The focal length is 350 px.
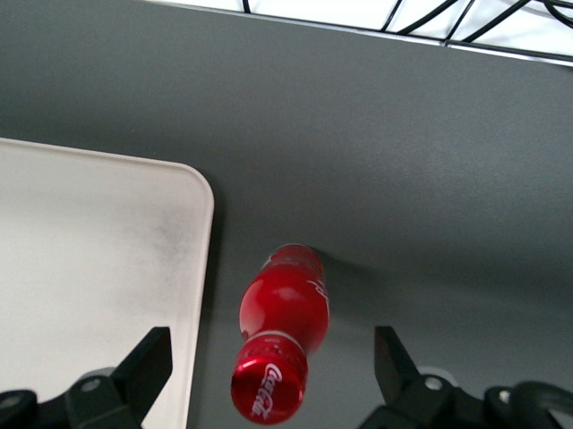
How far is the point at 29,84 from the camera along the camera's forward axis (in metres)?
0.30

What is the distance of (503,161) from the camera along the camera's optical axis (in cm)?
29.1

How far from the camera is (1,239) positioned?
1.014 feet

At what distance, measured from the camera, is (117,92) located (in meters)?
0.30

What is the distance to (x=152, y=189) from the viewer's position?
0.30 meters

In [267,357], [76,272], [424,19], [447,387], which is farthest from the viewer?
[76,272]

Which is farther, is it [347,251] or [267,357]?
[347,251]

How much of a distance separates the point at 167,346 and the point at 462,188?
0.26 m

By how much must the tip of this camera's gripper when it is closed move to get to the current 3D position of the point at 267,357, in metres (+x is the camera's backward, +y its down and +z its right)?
(0.034, -0.003, 0.001)

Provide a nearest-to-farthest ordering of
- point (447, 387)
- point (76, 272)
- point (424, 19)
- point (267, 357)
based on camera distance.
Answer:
point (447, 387) → point (267, 357) → point (424, 19) → point (76, 272)

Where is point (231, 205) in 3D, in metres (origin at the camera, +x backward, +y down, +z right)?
(-0.301, -0.008, -0.052)

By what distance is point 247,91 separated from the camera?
295 millimetres

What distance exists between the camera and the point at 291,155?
0.30 metres

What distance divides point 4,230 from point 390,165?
348 millimetres

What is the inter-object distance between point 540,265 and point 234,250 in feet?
0.87

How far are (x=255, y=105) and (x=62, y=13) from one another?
18.6 cm

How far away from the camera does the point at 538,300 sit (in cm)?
29.6

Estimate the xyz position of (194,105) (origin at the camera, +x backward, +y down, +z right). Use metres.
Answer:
(-0.297, -0.094, -0.083)

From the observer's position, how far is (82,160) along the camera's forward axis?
0.992 feet

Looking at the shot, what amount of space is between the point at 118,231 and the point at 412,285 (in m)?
0.26

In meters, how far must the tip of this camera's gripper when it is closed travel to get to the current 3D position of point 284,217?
0.15

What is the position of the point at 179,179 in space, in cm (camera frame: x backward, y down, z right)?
(-30.0, -3.1, -9.7)

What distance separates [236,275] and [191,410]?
0.435ft

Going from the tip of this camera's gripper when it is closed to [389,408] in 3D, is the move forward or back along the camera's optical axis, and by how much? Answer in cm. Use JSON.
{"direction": "back", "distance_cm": 7.6}

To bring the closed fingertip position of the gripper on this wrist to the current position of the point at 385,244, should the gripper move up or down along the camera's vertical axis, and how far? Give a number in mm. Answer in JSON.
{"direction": "up", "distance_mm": 28}

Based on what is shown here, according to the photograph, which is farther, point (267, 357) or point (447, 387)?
point (267, 357)

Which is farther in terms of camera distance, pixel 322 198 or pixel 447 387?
pixel 322 198
